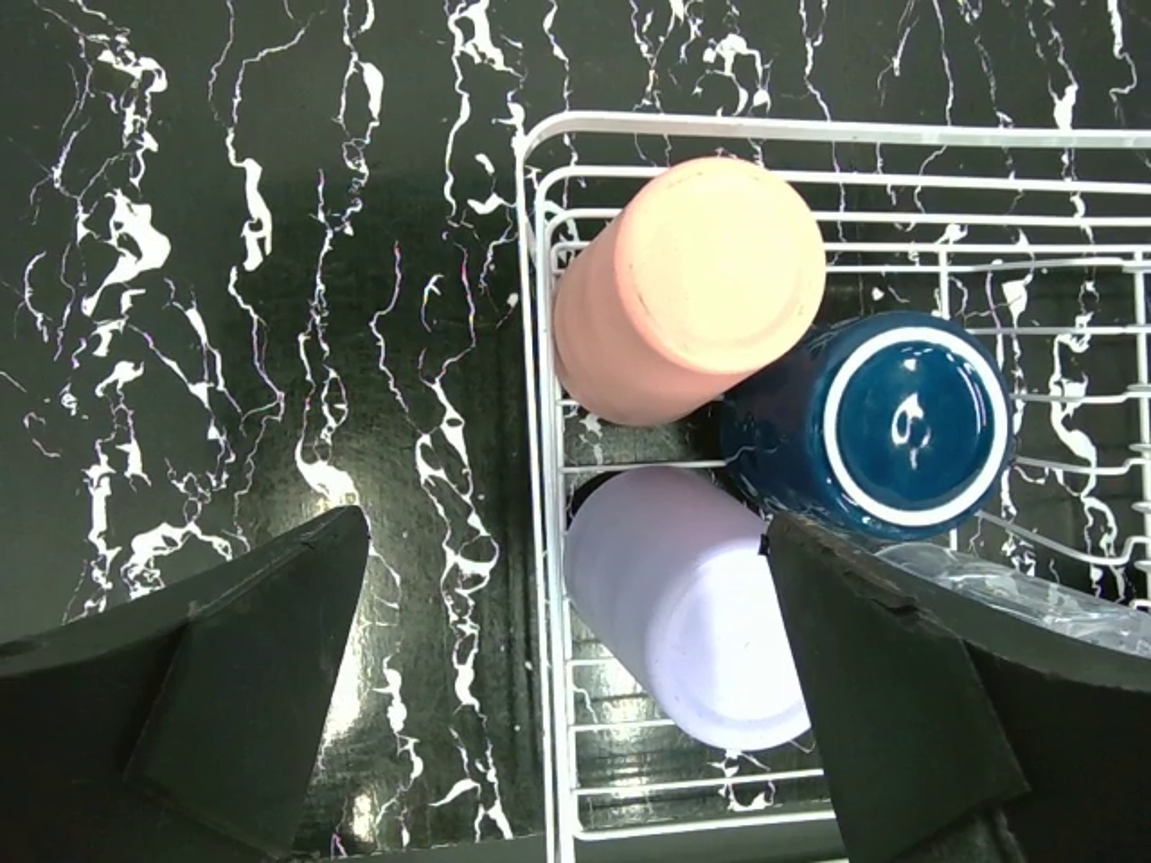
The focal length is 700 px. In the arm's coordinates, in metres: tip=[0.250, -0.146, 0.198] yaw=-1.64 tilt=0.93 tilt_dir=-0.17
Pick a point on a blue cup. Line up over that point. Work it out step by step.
Blue cup: at (873, 432)
Where the gripper would land: (519, 500)
Error right in the picture ≈ 0.116 m
Error up in the picture ≈ 0.028 m
Picture right, in the arm's axes = (cos(yaw), sin(yaw)) = (cos(-1.64), sin(-1.64)) = (-0.069, -0.998)
Picture up, in the arm's axes = (-sin(yaw), cos(yaw)) = (0.998, -0.069)
Move = error right × picture right + error up × picture up = 0.116 × (-0.069, -0.998) + 0.028 × (0.998, -0.069) = (0.020, -0.118) m
New position = tip + move = (0.250, -0.146) + (0.020, -0.118) = (0.270, -0.264) m
Distance to move = √(0.020² + (-0.118)²) = 0.120 m
Already lined up (within 0.02 m)? 0.120 ≥ 0.02, so no
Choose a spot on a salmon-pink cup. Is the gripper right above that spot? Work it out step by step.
Salmon-pink cup: at (696, 288)
Where the gripper would land: (519, 500)
Error right in the picture ≈ 0.039 m
Error up in the picture ≈ 0.063 m
Picture right, in the arm's axes = (cos(yaw), sin(yaw)) = (cos(-1.64), sin(-1.64)) = (-0.069, -0.998)
Picture up, in the arm's axes = (-sin(yaw), cos(yaw)) = (0.998, -0.069)
Move = error right × picture right + error up × picture up = 0.039 × (-0.069, -0.998) + 0.063 × (0.998, -0.069) = (0.060, -0.043) m
New position = tip + move = (0.250, -0.146) + (0.060, -0.043) = (0.310, -0.189) m
Distance to move = √(0.060² + (-0.043)²) = 0.074 m
Lined up (within 0.02 m)? 0.074 ≥ 0.02, so no
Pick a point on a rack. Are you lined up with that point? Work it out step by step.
Rack: at (1009, 232)
Where the gripper would land: (519, 500)
Error right in the picture ≈ 0.261 m
Error up in the picture ≈ 0.145 m
Picture right, in the arm's axes = (cos(yaw), sin(yaw)) = (cos(-1.64), sin(-1.64)) = (-0.069, -0.998)
Picture up, in the arm's axes = (-sin(yaw), cos(yaw)) = (0.998, -0.069)
Move = error right × picture right + error up × picture up = 0.261 × (-0.069, -0.998) + 0.145 × (0.998, -0.069) = (0.127, -0.270) m
New position = tip + move = (0.250, -0.146) + (0.127, -0.270) = (0.377, -0.416) m
Distance to move = √(0.127² + (-0.270)²) = 0.298 m
Lined up (within 0.02 m)? 0.298 ≥ 0.02, so no
